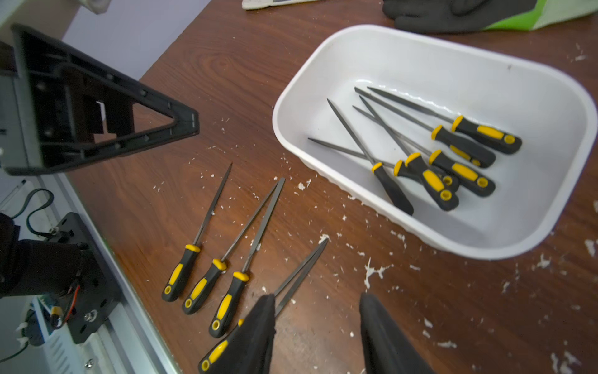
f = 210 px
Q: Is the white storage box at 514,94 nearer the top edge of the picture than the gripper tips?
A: yes
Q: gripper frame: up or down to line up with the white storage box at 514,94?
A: up
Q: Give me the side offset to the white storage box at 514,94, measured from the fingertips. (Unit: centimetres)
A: right by 18.3
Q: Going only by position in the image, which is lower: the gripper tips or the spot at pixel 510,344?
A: the spot at pixel 510,344
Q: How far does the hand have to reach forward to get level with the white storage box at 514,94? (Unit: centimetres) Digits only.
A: 14.1
